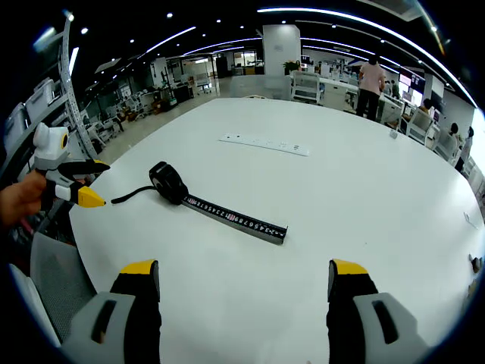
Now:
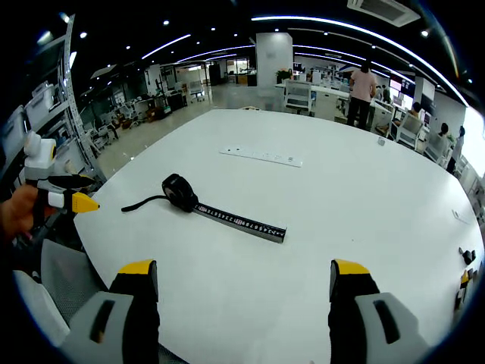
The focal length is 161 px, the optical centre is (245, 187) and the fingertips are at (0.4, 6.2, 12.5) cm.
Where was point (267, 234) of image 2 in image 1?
[264, 234]
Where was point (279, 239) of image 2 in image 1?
[278, 240]
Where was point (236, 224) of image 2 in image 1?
[227, 219]
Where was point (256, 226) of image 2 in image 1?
[251, 223]
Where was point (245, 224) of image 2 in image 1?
[239, 220]
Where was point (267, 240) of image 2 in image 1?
[264, 240]
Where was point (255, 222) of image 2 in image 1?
[250, 218]
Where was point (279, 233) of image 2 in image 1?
[278, 233]
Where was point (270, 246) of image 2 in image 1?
[268, 246]
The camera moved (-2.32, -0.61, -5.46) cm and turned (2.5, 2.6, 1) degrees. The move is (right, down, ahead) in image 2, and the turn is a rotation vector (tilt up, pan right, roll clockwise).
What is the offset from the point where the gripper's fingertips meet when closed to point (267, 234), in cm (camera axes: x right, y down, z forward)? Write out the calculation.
Same point in image 1: (264, 234)
Lens distortion: small
Without the rotation = (264, 234) rotated by (-2.5, -2.6, -1) degrees = (258, 241)
Disparity in x = 258 - 267 = -9 px, too small to triangulate
Depth ≈ 30.7 cm
Right of the camera ≈ 4.4 cm
Down from the camera ≈ 9.3 cm
Offset = (right, down, depth) - fingertips = (4.4, 9.3, 30.7) - (0.4, 6.2, 12.5) = (4.0, 3.1, 18.2) cm
Between the fingers? no
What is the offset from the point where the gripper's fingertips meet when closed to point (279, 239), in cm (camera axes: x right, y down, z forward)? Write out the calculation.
Same point in image 1: (278, 240)
Lens distortion: small
Without the rotation = (278, 240) rotated by (-2.5, -2.6, -1) degrees = (272, 247)
Disparity in y = 247 - 239 = 8 px, too small to triangulate
Depth ≈ 30.0 cm
Right of the camera ≈ 6.7 cm
Down from the camera ≈ 10.1 cm
Offset = (right, down, depth) - fingertips = (6.7, 10.1, 30.0) - (0.4, 6.2, 12.5) = (6.3, 3.9, 17.5) cm
Between the fingers? no
